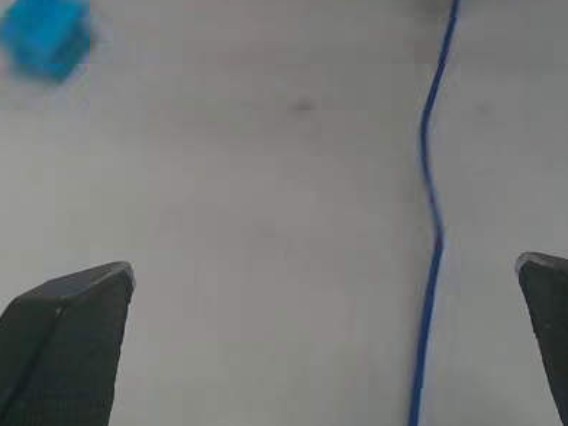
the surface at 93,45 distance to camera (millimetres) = 253
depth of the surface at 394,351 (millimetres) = 155
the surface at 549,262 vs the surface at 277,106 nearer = surface at 549,262
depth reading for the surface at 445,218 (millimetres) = 176
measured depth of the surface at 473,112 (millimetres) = 199
